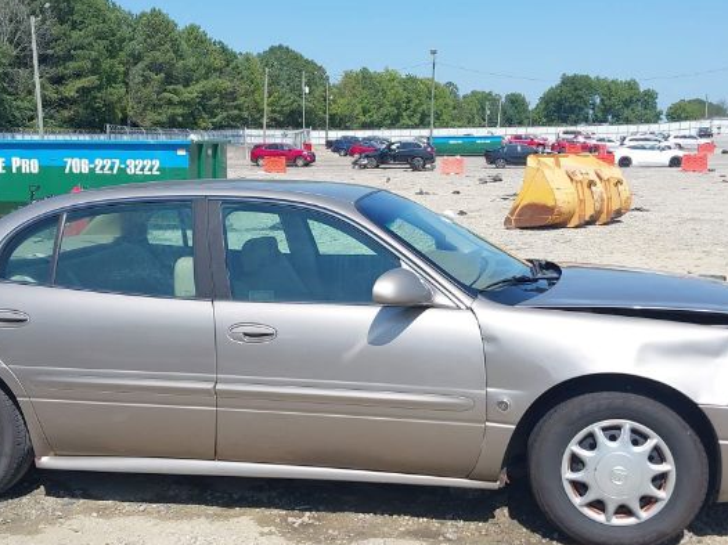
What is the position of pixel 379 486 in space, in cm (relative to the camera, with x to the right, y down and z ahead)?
(8, 112, 457)

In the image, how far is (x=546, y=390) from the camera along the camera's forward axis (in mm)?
3774

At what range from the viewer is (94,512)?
14.0 ft

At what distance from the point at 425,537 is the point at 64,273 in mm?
2166

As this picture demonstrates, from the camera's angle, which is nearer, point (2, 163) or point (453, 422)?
point (453, 422)

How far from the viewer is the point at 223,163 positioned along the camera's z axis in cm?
1961

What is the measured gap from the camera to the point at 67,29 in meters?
74.9

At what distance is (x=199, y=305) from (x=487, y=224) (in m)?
14.1

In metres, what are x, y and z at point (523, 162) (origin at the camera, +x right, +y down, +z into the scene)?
(9.24, -6.39, 49.90)

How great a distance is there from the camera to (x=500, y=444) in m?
3.84

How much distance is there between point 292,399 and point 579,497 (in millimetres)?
1324

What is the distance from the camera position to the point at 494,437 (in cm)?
383

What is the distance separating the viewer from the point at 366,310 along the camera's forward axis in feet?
12.9

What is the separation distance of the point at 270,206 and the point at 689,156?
4070 centimetres

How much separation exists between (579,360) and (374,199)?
142cm

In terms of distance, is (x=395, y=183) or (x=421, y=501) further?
(x=395, y=183)

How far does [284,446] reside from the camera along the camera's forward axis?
402 centimetres

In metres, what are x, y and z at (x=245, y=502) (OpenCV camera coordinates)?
(-0.60, 1.16, 4.39)

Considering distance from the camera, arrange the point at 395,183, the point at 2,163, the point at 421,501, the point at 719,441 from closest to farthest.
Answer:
the point at 719,441
the point at 421,501
the point at 2,163
the point at 395,183

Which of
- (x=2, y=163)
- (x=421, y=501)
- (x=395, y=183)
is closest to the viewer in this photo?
(x=421, y=501)

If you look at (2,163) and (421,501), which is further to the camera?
(2,163)

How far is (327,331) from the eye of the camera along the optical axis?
12.8 ft

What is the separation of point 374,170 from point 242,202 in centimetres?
4138
